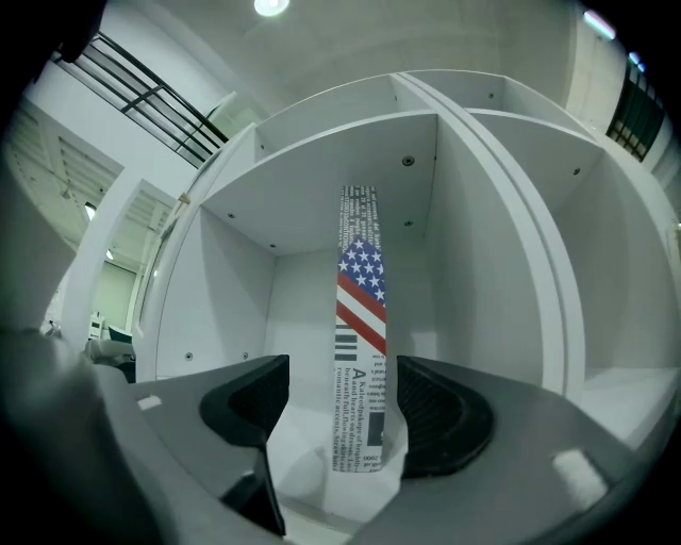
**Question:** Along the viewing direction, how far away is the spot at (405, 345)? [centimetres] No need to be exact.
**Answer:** That's 26 cm.

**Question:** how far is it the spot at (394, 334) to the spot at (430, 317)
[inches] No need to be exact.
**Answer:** Around 3 in.

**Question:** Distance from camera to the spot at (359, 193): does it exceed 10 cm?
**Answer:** yes

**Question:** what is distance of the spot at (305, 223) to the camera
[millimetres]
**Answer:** Somewhere near 303 mm.

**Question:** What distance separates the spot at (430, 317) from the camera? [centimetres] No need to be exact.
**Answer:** The camera is 26 cm from the spot at (430, 317).

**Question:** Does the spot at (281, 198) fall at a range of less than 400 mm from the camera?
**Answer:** yes

